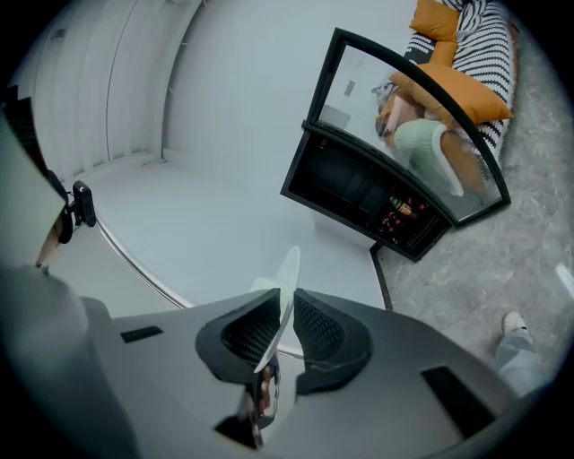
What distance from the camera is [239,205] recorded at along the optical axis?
1.062 metres

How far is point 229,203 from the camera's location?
41.20 inches

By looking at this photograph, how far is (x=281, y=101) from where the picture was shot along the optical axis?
0.775 metres

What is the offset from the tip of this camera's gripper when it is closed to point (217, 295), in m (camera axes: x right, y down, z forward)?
(-0.312, 0.258, 0.425)

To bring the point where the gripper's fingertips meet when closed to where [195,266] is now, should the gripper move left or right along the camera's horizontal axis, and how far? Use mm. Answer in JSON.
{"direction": "left", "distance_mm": 456}

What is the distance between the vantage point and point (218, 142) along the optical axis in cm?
102.8

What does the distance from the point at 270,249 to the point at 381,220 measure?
788mm

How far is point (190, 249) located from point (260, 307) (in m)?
0.762

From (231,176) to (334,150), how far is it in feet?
3.007

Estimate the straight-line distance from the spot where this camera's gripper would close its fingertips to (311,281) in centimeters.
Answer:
71.1

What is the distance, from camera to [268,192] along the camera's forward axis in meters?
1.162

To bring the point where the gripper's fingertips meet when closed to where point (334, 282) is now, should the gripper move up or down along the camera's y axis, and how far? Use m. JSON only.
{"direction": "down", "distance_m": 0.300}

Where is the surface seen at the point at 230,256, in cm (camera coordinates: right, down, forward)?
(-31.6, 16.8, 70.6)

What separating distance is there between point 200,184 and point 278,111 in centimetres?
93.2

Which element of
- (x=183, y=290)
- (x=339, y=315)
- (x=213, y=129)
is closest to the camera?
(x=339, y=315)

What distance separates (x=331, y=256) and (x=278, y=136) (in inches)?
39.03

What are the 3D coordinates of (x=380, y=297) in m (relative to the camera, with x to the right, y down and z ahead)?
(0.655, 0.500, 0.781)

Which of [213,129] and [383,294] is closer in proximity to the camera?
[383,294]

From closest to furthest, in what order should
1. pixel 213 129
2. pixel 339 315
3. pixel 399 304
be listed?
pixel 339 315
pixel 399 304
pixel 213 129

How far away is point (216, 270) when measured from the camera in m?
0.618

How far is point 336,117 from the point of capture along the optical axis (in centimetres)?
40.3

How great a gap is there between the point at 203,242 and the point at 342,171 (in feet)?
3.168

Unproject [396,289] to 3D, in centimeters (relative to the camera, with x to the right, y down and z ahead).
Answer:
(78.2, 45.0, 76.5)

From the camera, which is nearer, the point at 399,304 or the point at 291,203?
the point at 399,304

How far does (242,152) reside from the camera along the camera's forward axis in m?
1.038

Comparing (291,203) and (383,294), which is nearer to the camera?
(383,294)

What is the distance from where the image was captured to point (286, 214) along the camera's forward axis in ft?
3.861
